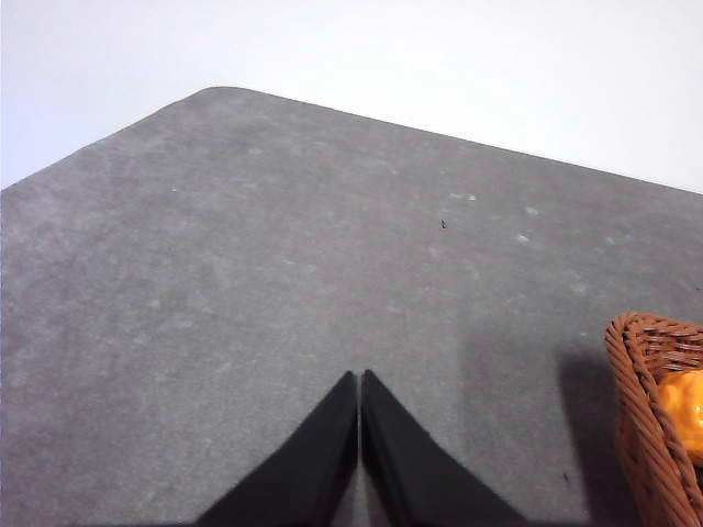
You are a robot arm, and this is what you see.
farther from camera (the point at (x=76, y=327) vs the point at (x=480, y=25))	the point at (x=480, y=25)
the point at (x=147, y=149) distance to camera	50.4 centimeters
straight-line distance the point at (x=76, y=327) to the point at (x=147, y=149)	26.9 centimeters
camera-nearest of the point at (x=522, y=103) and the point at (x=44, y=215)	the point at (x=44, y=215)
